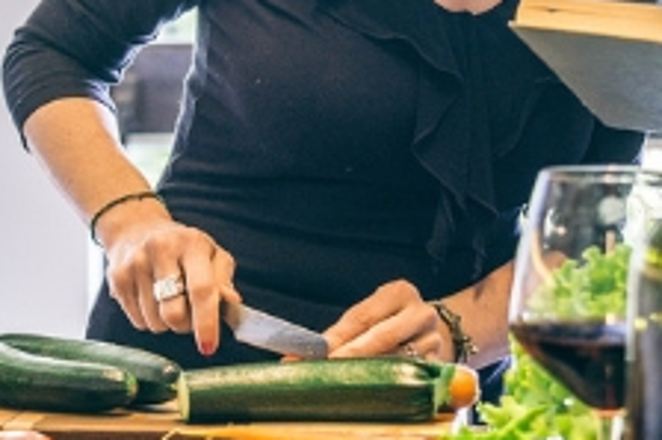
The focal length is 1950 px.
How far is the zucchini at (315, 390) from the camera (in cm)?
183.7
